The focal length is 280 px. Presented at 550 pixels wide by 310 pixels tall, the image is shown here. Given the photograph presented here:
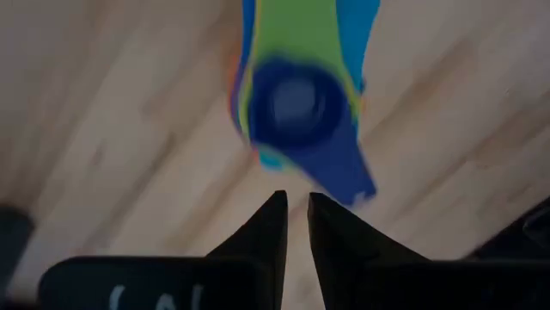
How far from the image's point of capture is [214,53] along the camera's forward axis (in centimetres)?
19.7

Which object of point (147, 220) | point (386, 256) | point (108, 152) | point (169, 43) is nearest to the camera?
point (386, 256)

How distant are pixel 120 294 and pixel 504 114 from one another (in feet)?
1.24

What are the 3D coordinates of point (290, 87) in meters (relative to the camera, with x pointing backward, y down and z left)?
(-0.149, -0.038, -0.007)

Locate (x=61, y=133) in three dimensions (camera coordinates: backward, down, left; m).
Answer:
(-0.201, -0.018, 0.157)

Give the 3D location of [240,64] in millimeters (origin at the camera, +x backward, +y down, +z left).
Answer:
(-205, -69, 27)

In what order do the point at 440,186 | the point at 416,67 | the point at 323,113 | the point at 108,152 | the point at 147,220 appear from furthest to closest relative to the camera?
the point at 440,186, the point at 147,220, the point at 416,67, the point at 108,152, the point at 323,113

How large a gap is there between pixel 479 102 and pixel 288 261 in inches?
10.76

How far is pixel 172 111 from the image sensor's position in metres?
0.21

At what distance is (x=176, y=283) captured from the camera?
0.03 m

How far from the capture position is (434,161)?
0.31 meters

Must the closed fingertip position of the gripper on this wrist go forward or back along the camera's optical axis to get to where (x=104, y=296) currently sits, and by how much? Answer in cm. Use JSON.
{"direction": "back", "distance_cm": 7.5}

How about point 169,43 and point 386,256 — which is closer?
point 386,256

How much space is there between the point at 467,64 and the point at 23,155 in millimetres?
373

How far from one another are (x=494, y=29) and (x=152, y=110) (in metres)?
0.29

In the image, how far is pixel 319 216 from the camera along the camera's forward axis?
3.47 inches

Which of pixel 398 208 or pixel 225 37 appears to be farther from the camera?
pixel 398 208

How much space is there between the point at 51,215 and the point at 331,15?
0.881ft

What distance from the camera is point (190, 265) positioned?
35 mm

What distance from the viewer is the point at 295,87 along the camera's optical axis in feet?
0.49

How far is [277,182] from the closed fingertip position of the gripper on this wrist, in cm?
16.4

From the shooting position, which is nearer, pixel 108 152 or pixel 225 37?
pixel 225 37

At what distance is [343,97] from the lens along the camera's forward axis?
0.15 metres

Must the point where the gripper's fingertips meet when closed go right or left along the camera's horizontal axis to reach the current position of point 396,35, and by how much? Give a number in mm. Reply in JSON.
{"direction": "right", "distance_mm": 86}

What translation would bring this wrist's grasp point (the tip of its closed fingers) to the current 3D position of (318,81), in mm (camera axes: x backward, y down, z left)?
(-39, -60, -12)

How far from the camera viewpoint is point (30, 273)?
26.2 cm

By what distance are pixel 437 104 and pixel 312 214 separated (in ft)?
0.77
